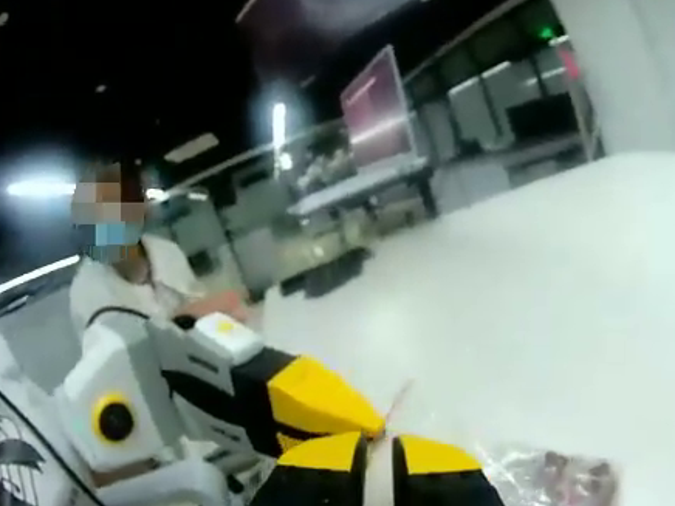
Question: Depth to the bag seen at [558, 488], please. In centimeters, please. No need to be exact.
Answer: 9

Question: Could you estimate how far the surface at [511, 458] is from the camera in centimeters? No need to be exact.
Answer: 12

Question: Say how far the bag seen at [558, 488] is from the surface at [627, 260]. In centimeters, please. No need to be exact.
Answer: 26

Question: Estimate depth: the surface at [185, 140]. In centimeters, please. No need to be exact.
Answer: 352

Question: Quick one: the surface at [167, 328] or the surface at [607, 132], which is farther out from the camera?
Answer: surface at [607, 132]

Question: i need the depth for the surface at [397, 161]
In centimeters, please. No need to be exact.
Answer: 67

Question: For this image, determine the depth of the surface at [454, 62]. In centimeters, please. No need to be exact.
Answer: 344

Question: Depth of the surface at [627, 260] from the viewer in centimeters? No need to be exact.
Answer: 23

